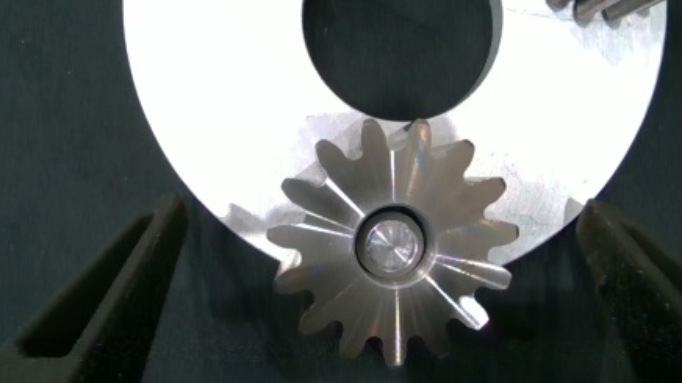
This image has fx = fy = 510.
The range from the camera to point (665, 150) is 0.145 meters.
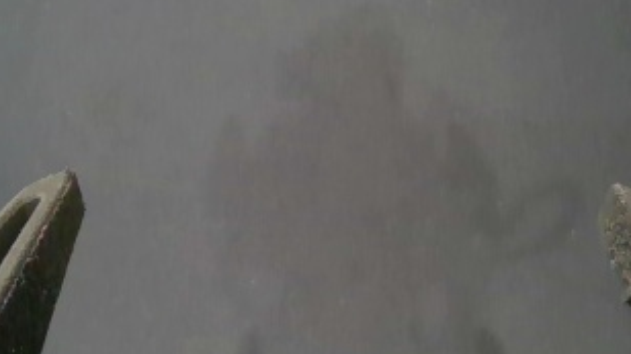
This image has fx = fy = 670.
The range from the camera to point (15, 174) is 0.343 meters.
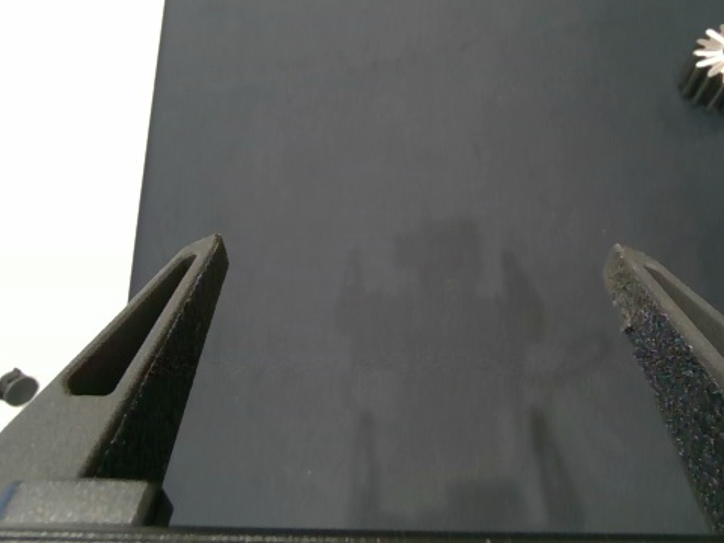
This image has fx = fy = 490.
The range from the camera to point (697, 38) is 0.364 meters.
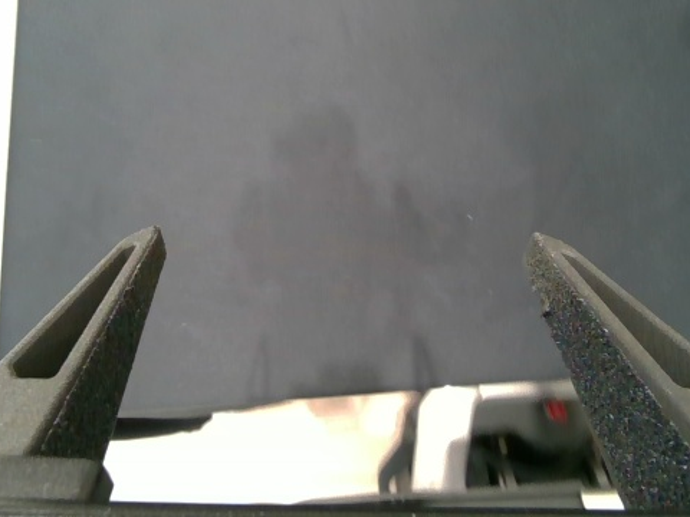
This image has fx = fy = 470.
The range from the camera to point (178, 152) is 0.348 meters.
